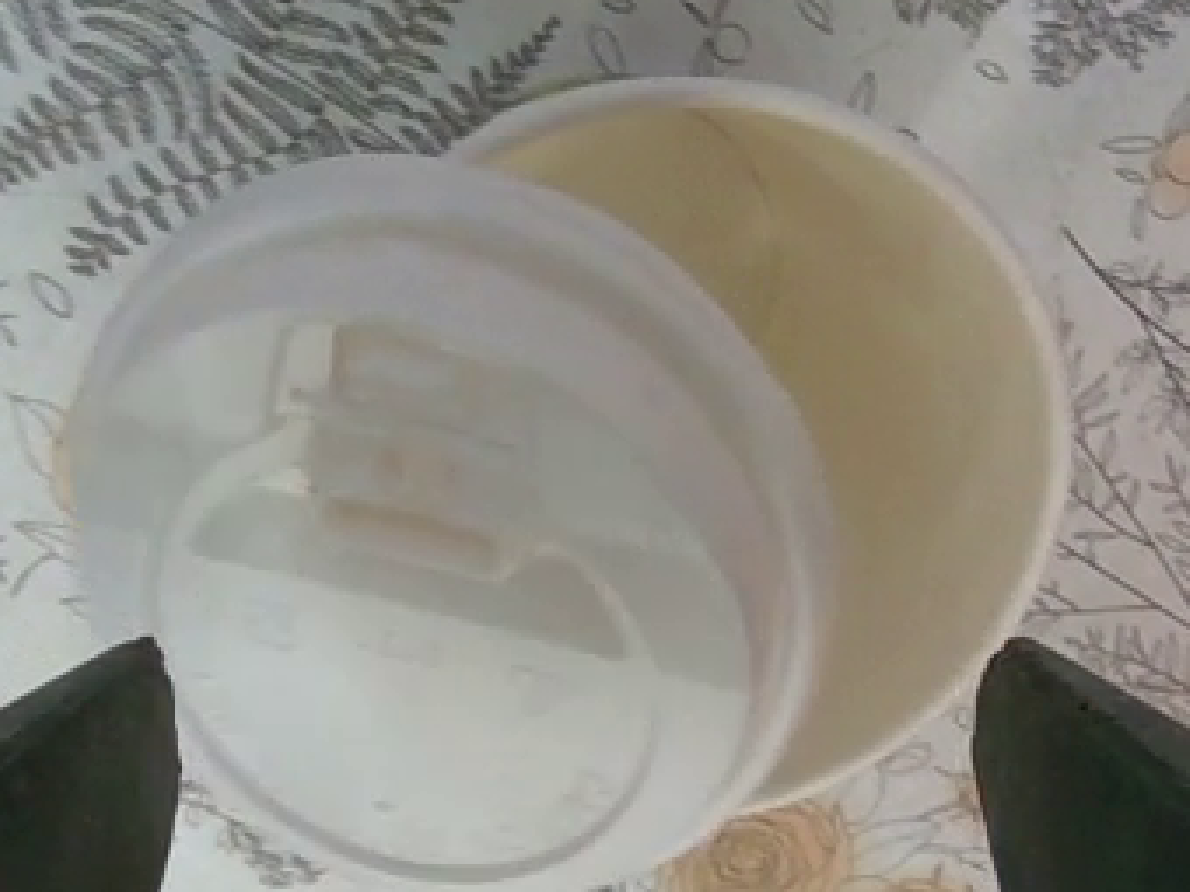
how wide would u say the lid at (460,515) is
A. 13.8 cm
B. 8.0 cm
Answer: B
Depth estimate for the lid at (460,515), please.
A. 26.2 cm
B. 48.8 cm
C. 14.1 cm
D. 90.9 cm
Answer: C
